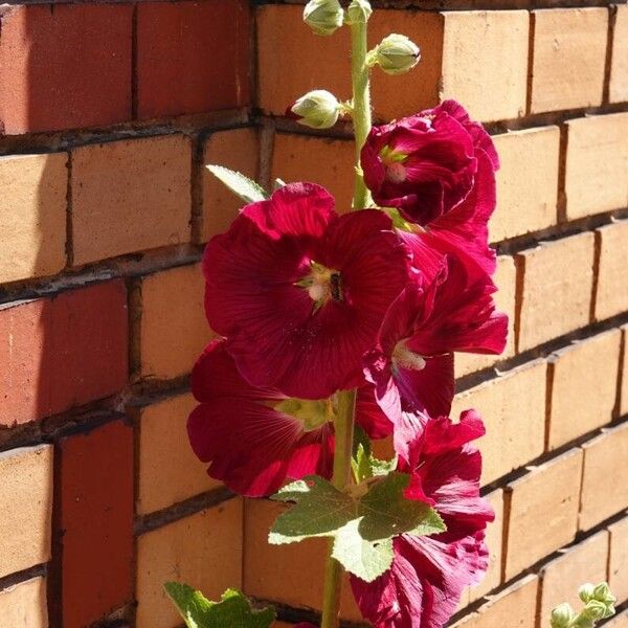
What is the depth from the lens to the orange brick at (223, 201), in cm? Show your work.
Edges: (214, 132), (207, 241)
True size parallel to the image plane ~ 6.5 cm
Apparent size = sqrt((214 - 207)**2 + (241 - 132)**2) = 109 px
Focal length ~ 2860 px
Distance = focal length * true size / apparent size = 2860 * 6.5 / 109 = 170.6 cm
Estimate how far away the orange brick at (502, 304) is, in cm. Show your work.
Edges: (511, 256), (458, 378)
True size parallel to the image plane ~ 8.5 cm
Apparent size = sqrt((511 - 458)**2 + (378 - 256)**2) = 133 px
Distance = focal length * true size / apparent size = 2860 * 8.5 / 133 = 182.8 cm
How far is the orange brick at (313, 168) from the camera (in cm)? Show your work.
Edges: (272, 172), (354, 172)
True size parallel to the image plane ~ 5.0 cm
Apparent size = 354 - 272 = 82 px
Distance = focal length * true size / apparent size = 2860 * 5.0 / 82 = 174.4 cm
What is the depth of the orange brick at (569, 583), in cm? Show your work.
Edges: (606, 530), (540, 627)
True size parallel to the image plane ~ 8.1 cm
Apparent size = sqrt((606 - 540)**2 + (627 - 530)**2) = 117 px
Distance = focal length * true size / apparent size = 2860 * 8.1 / 117 = 198.0 cm
